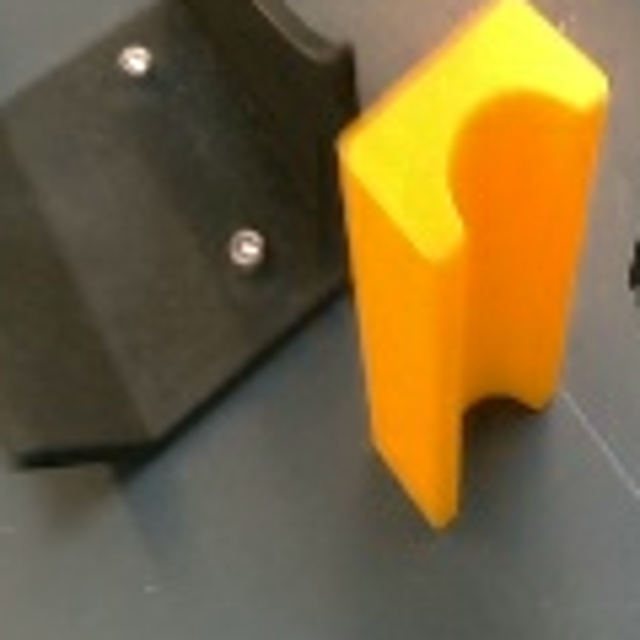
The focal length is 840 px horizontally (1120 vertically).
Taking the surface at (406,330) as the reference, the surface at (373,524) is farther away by 6.0 cm.
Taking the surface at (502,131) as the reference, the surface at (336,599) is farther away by 6.2 cm.
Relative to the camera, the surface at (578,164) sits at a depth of 16.7 cm.
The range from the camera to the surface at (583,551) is 22.3 cm.
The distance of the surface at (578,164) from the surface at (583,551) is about 9.2 cm.
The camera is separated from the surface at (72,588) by 23.9 cm.
